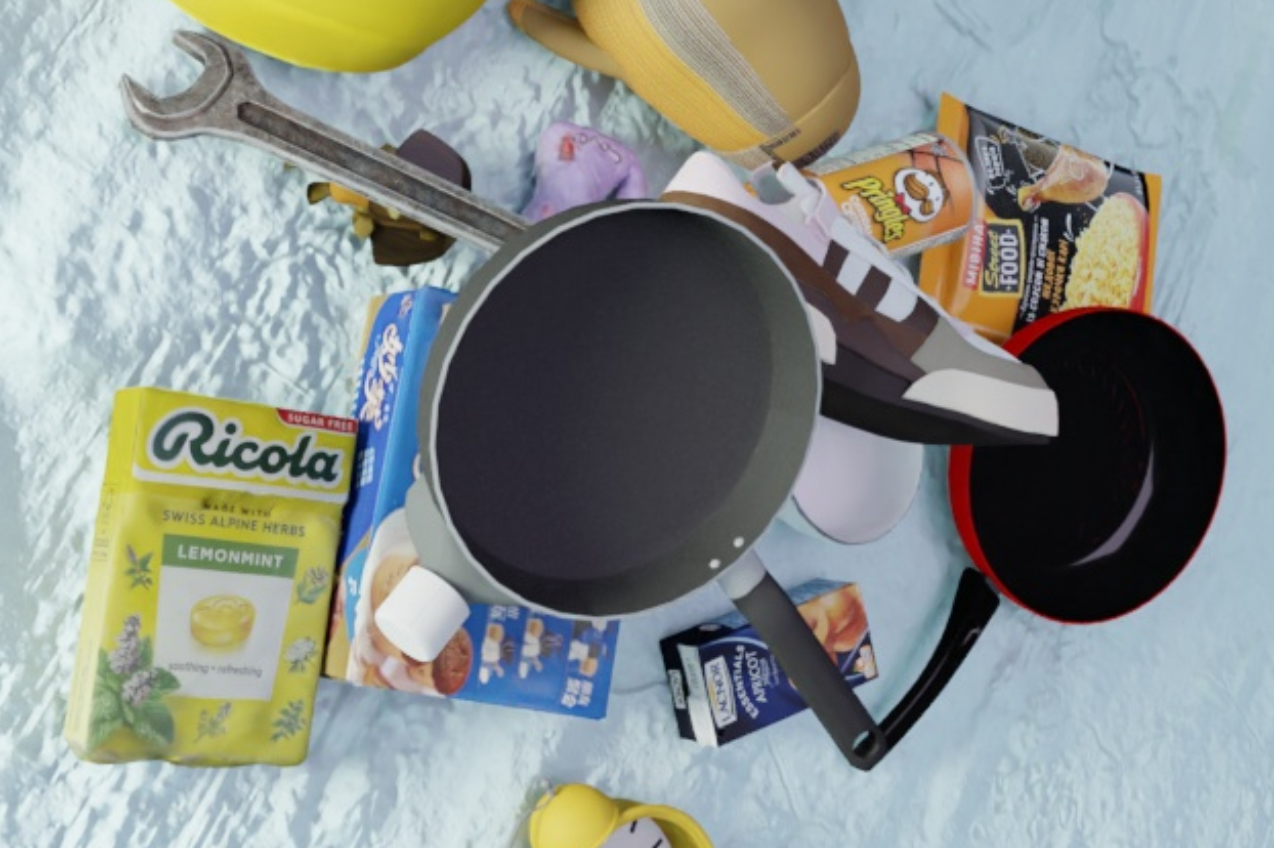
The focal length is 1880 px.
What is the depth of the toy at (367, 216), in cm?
99.8
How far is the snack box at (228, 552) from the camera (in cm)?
92.8
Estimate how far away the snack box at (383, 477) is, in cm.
100.3
